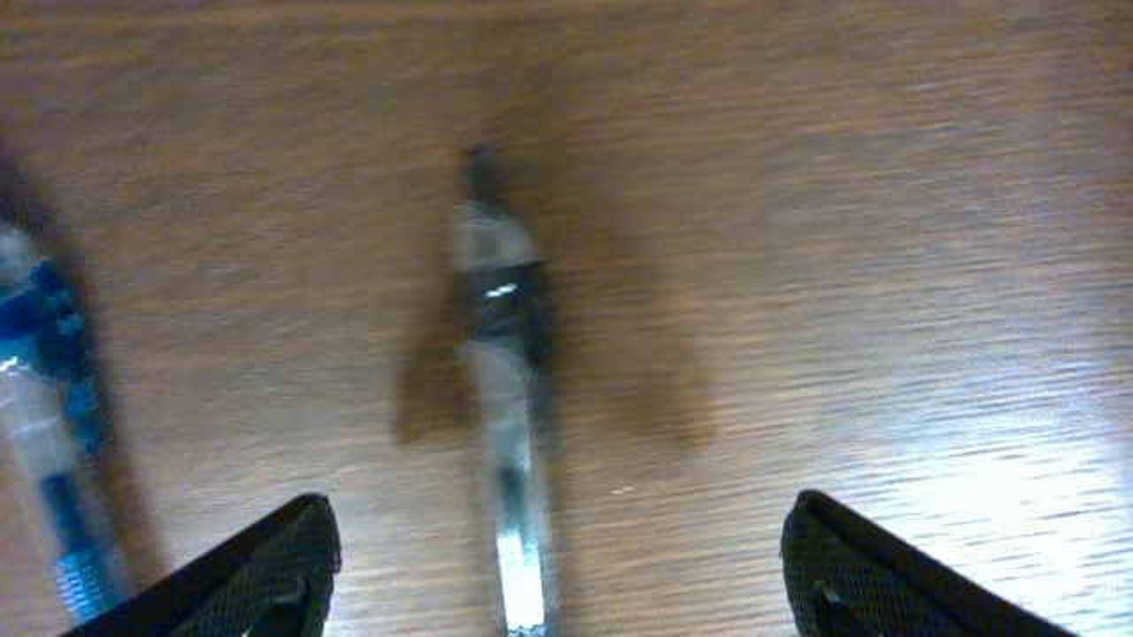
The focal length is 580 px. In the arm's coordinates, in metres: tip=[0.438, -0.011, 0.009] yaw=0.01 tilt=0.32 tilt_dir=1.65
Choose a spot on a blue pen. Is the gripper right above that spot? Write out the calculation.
Blue pen: pixel (48, 395)
Where the gripper would land: (566, 473)
Error right in the image: about -0.098 m
Error up in the image: about 0.016 m
Image right, in the arm's axes = (cos(yaw), sin(yaw)) = (cos(0.01), sin(0.01)) = (1.000, 0.010)
Image up, in the arm's axes = (-sin(yaw), cos(yaw)) = (-0.010, 1.000)
Move = error right * image right + error up * image up = -0.098 * (1.000, 0.010) + 0.016 * (-0.010, 1.000) = (-0.098, 0.015) m
Target = tip + move = (0.438, -0.011) + (-0.098, 0.015) = (0.340, 0.004) m
Distance to move = sqrt((-0.098)^2 + 0.015^2) = 0.099 m
Lined up (within 0.02 m)? 0.099 >= 0.02, so no
